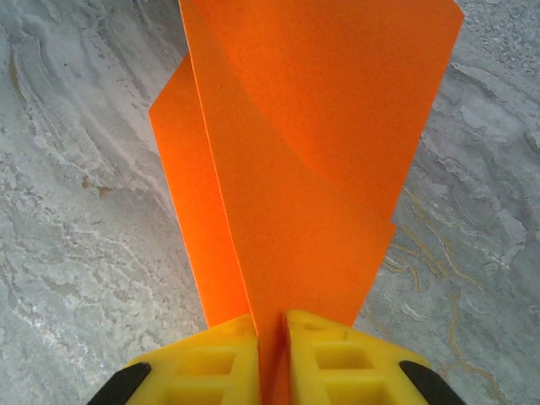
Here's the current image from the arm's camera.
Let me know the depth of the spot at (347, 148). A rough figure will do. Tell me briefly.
12 cm.
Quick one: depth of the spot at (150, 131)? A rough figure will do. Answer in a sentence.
That's 12 cm.
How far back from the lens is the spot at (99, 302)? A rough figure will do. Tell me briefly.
About 11 cm from the camera.
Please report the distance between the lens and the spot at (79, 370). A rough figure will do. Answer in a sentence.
I'd say 10 cm.
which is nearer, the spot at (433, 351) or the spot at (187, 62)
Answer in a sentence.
The closer one is the spot at (433, 351).
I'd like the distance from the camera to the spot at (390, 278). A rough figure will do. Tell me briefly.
11 cm from the camera.
